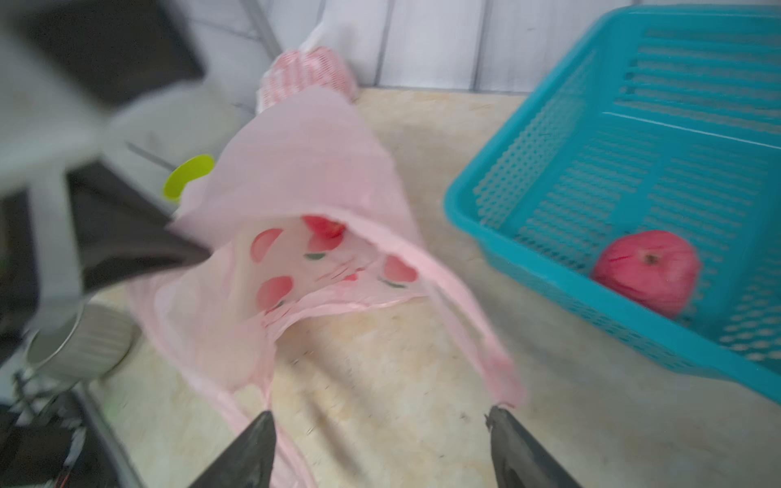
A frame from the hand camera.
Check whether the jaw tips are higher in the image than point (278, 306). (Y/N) N.
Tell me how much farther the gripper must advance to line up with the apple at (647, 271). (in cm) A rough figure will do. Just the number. 12
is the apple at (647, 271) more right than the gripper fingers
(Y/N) Y.
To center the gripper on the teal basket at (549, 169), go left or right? right
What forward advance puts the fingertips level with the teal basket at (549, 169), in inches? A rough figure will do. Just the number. 12
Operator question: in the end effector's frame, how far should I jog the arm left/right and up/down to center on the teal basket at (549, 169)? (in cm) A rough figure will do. right 20, then up 3
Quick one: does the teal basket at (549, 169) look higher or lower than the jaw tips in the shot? Higher.
